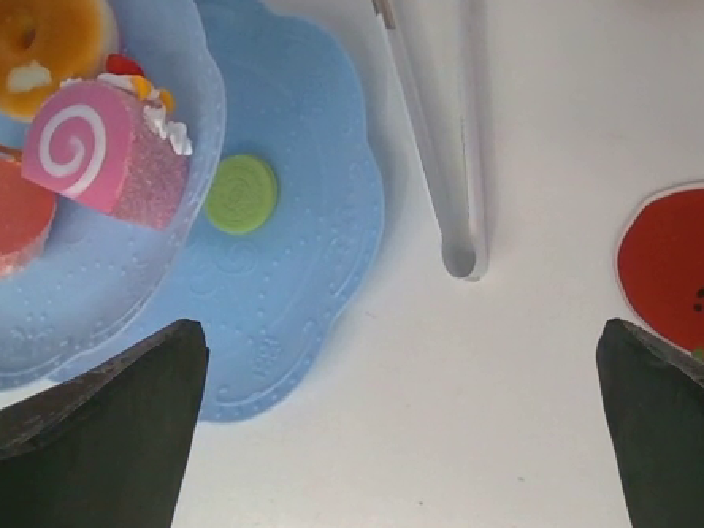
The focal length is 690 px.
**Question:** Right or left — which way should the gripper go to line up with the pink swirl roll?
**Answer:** left

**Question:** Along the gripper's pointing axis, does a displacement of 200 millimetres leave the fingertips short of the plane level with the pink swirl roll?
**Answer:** no

